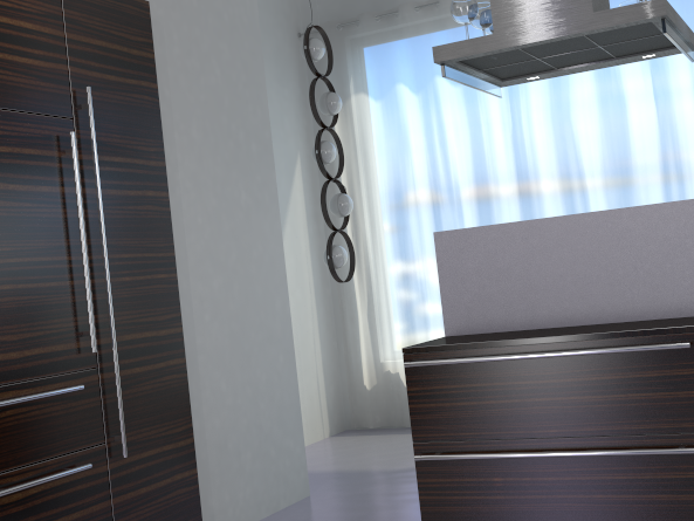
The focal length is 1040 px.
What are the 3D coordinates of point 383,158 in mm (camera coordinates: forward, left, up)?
(7708, -270, 758)

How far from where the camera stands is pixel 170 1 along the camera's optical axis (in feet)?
16.3

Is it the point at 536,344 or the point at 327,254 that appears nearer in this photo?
the point at 536,344

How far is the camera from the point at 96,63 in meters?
4.32

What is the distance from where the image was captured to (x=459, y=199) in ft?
24.7

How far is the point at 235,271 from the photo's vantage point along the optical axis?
5236mm

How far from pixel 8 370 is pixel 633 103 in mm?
4736

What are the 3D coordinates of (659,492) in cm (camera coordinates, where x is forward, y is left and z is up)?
(359, -107, -80)

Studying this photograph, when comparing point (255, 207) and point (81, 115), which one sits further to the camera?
point (255, 207)

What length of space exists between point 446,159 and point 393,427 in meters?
2.05

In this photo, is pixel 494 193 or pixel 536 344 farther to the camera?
pixel 494 193

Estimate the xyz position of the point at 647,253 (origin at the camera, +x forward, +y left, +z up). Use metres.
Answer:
(4.04, -1.17, 0.03)

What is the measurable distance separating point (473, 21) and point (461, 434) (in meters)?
1.92

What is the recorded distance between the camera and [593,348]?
3.67 m

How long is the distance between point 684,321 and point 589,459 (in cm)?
61

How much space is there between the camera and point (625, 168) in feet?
22.9

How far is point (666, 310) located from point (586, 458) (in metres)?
0.71

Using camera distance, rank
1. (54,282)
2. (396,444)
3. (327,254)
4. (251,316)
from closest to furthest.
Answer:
1. (54,282)
2. (251,316)
3. (327,254)
4. (396,444)

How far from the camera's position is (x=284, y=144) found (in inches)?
301

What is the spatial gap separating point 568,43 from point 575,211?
2.82 meters

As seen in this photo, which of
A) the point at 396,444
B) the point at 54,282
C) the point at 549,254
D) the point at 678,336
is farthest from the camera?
the point at 396,444

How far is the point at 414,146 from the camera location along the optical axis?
7637mm

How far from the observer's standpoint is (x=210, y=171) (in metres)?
5.12
